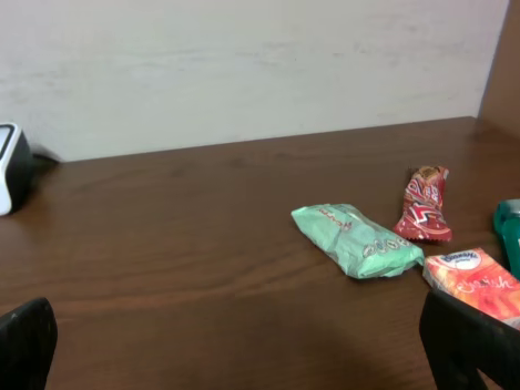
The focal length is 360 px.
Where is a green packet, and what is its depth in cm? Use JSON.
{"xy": [371, 254], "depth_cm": 31.1}
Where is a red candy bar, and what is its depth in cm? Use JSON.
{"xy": [420, 225], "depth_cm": 35.5}
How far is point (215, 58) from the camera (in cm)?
52.9
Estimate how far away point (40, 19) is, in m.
0.481
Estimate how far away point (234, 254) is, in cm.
36.7
